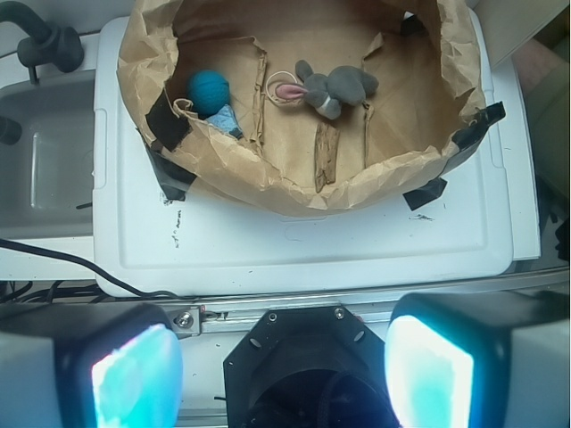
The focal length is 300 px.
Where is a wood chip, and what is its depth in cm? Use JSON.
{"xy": [326, 151], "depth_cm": 27.0}
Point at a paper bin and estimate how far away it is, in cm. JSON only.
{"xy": [293, 193], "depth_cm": 17.1}
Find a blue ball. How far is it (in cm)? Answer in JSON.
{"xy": [208, 90], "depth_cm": 25.3}
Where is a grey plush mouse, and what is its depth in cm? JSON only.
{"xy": [332, 86], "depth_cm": 25.2}
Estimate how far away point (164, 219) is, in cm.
28.0
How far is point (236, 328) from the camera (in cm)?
27.2
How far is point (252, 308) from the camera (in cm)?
27.3
